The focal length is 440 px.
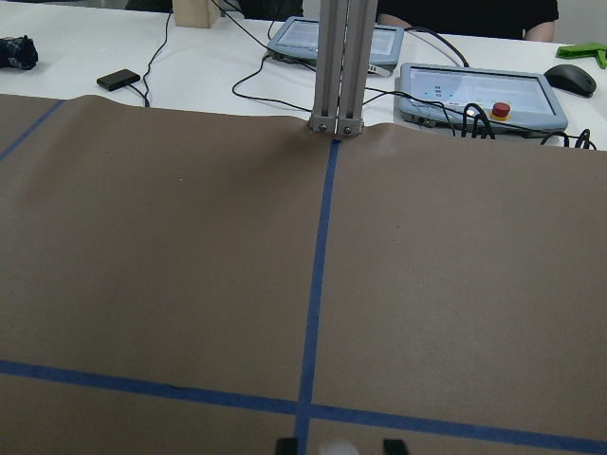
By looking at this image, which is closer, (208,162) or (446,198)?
(446,198)

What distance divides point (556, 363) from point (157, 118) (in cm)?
54.6

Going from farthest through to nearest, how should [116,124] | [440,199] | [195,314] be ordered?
[116,124] > [440,199] > [195,314]

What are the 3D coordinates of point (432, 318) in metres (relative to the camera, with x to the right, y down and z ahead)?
(0.113, 0.080, 0.381)

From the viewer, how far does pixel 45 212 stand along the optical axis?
46.3 cm

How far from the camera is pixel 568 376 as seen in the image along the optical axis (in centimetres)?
34.5

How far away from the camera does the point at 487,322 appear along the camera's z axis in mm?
379

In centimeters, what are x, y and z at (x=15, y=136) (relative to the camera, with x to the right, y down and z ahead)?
(-37.2, -11.5, 56.4)

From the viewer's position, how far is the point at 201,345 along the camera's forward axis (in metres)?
0.354

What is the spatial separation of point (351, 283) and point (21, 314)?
0.942 feet

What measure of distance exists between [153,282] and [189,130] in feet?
0.855

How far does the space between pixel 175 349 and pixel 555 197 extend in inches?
17.49

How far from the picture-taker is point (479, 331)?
372 mm

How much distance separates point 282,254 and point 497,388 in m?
0.217

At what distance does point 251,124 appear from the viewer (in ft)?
1.970

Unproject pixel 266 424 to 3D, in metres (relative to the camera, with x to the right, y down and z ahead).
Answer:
(-0.027, 0.141, 0.311)

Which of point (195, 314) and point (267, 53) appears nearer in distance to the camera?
point (195, 314)

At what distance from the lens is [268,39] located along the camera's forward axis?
3.587ft

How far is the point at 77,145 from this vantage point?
0.554 metres

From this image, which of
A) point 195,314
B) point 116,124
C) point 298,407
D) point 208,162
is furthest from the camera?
point 116,124

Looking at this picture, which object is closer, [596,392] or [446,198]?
[596,392]

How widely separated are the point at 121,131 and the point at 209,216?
216 mm

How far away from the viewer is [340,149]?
561 mm
